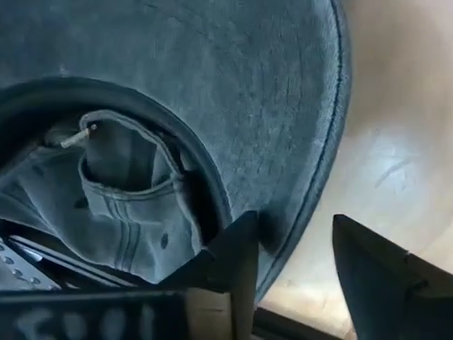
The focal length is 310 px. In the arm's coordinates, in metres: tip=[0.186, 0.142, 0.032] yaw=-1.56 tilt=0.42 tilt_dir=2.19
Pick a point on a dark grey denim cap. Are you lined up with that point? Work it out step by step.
Dark grey denim cap: at (204, 86)
Going straight down, the gripper lands at: (321, 173)
Gap right in the image ≈ -0.052 m
Gap up in the image ≈ 0.037 m
Image right, in the arm's axes = (cos(yaw), sin(yaw)) = (cos(-1.56), sin(-1.56)) = (0.011, -1.000)
Image up, in the arm's axes = (-sin(yaw), cos(yaw)) = (1.000, 0.011)
Move = gap right × image right + gap up × image up = -0.052 × (0.011, -1.000) + 0.037 × (1.000, 0.011) = (0.036, 0.052) m
Target = tip + move = (0.186, 0.142) + (0.036, 0.052) = (0.222, 0.194) m
Distance to move = √(0.036² + 0.052²) = 0.063 m
Lined up (within 0.02 m)? 0.063 ≥ 0.02, so no
